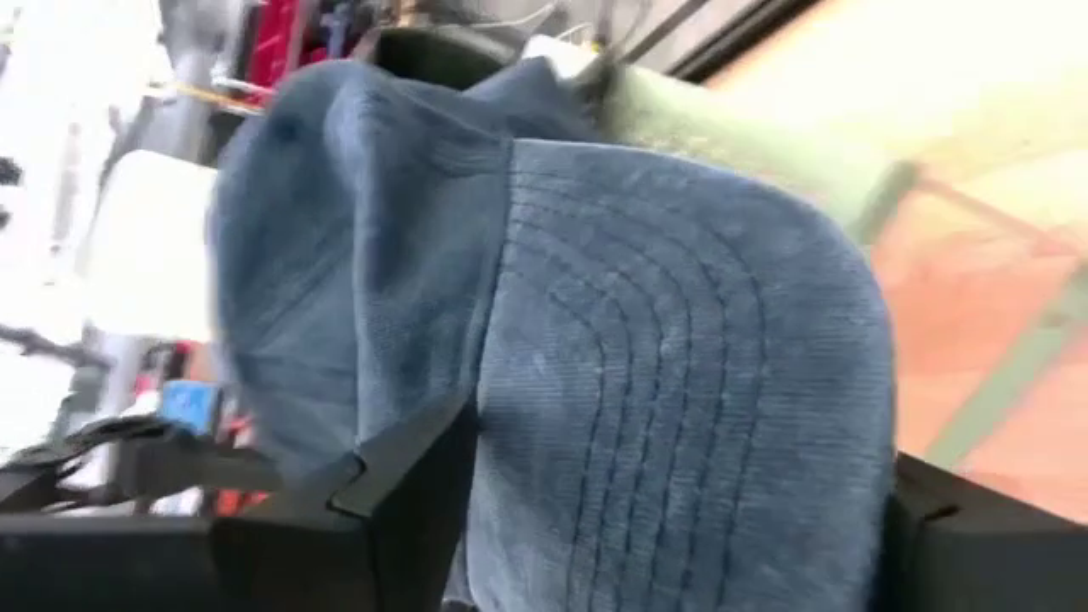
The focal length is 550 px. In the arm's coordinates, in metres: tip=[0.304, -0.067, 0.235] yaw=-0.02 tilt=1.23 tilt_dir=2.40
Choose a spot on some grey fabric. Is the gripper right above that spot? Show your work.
Grey fabric: at (485, 257)
Where the gripper would land: (599, 402)
Error right in the image ≈ -0.001 m
Error up in the image ≈ 0.027 m
Image right, in the arm's axes = (cos(yaw), sin(yaw)) = (cos(-0.02), sin(-0.02)) = (1.000, -0.020)
Image up, in the arm's axes = (-sin(yaw), cos(yaw)) = (0.020, 1.000)
Move = error right × image right + error up × image up = -0.001 × (1.000, -0.020) + 0.027 × (0.020, 1.000) = (0.000, 0.027) m
New position = tip + move = (0.304, -0.067) + (0.000, 0.027) = (0.304, -0.040) m
Length of the move = √(0.000² + 0.027²) = 0.027 m
Lined up (within 0.02 m)? 0.027 ≥ 0.02, so no
